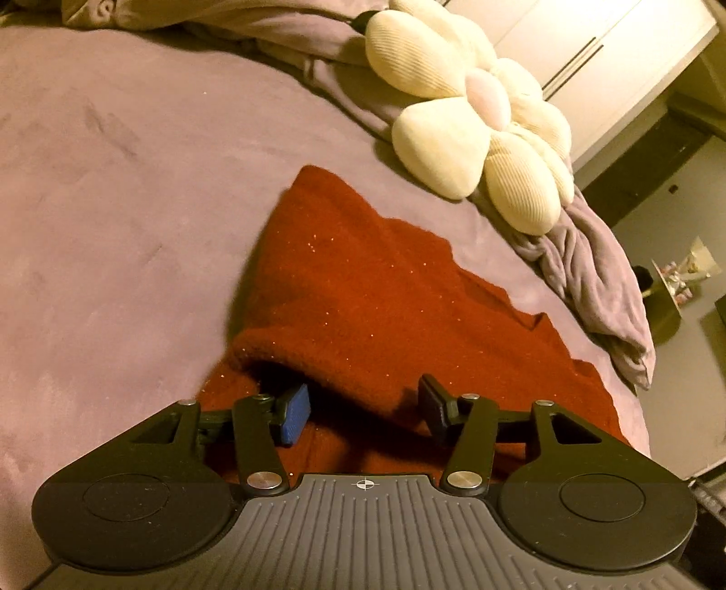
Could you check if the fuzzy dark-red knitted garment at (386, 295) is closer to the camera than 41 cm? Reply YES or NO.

YES.

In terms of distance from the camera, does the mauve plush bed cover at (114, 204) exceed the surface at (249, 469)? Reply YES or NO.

YES.

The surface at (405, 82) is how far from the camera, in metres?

0.437

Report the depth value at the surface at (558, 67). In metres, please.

1.382

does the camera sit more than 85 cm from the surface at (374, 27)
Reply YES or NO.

NO.

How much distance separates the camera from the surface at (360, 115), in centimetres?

46.6

